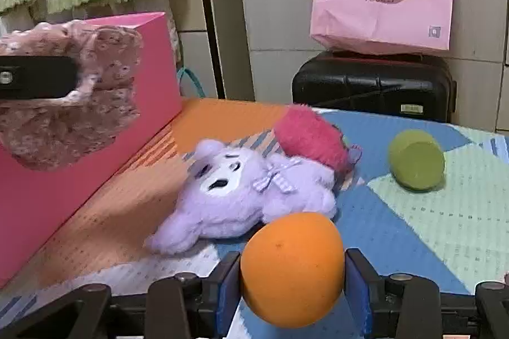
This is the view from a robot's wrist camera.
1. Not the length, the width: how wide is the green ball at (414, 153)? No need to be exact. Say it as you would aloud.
forty-one millimetres
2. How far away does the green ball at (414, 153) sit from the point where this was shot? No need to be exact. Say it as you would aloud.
two hundred eighty-three millimetres
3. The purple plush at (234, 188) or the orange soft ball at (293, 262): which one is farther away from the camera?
the purple plush
